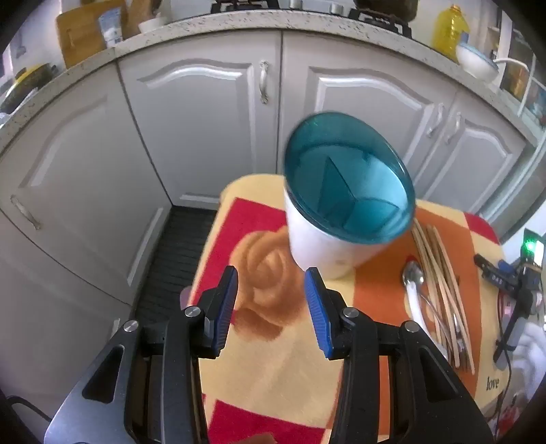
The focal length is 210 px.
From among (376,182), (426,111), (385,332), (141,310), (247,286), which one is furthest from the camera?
(141,310)

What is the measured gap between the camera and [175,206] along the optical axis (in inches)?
34.89

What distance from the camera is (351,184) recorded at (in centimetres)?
20.8

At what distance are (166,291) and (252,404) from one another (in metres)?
0.651

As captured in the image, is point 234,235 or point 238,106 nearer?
point 234,235

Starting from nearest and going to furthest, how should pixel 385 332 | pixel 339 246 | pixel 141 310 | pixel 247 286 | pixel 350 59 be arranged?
pixel 385 332, pixel 339 246, pixel 247 286, pixel 350 59, pixel 141 310

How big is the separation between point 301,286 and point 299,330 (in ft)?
0.168

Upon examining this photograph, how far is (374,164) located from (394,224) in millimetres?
71

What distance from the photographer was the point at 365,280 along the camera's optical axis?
0.761 feet

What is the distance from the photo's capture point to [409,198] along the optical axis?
0.155 meters

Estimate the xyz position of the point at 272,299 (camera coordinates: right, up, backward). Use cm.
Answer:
(0.3, -8.4, -22.2)

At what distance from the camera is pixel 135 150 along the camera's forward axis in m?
0.548

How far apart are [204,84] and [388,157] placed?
0.454 m

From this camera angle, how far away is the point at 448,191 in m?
0.544

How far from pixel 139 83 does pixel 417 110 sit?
0.731 meters

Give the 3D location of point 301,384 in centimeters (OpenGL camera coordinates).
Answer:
(3.2, -16.3, -16.7)

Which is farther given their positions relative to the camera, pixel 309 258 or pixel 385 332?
pixel 309 258

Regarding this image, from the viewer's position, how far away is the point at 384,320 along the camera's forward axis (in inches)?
7.97

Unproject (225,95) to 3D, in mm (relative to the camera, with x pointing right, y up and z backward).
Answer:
(-109, 311, -438)

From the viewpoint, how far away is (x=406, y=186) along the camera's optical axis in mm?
162

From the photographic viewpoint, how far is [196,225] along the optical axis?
2.768 ft

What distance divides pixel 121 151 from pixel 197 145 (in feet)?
0.790

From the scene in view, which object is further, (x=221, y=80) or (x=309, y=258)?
(x=221, y=80)
